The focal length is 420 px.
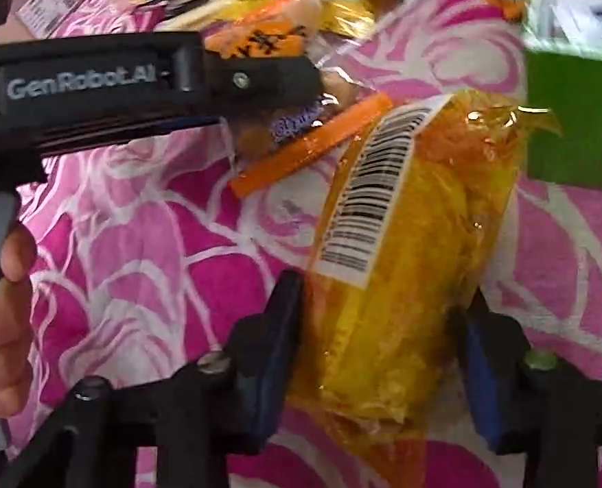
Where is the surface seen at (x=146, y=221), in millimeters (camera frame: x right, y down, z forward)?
(-75, -9, 196)

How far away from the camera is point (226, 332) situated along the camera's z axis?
0.508 feet

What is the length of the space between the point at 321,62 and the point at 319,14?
0.93 inches

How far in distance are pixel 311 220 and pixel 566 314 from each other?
95mm

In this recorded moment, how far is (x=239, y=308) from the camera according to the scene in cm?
15.6

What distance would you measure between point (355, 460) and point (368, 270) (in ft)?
0.22

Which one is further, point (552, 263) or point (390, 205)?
point (552, 263)

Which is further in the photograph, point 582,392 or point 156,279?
point 156,279

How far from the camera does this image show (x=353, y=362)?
9.4cm

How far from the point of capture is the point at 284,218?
0.16 metres

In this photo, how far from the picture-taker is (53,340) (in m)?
0.19

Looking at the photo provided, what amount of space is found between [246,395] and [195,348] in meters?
0.08

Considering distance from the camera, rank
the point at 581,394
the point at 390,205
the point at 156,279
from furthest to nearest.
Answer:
1. the point at 156,279
2. the point at 390,205
3. the point at 581,394

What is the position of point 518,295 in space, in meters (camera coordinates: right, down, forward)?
(0.066, 0.018, 0.117)

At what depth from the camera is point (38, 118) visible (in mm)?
72

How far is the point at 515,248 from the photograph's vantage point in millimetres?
123

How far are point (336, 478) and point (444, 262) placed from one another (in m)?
0.08

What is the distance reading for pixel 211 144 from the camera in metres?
0.20

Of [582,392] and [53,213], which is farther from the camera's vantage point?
[53,213]

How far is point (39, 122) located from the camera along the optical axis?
7.3 centimetres

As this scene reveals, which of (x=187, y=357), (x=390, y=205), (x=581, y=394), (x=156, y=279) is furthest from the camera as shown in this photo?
(x=156, y=279)

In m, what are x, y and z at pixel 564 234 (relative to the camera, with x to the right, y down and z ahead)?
(0.084, -0.001, 0.117)

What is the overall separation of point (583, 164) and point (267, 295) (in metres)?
0.12
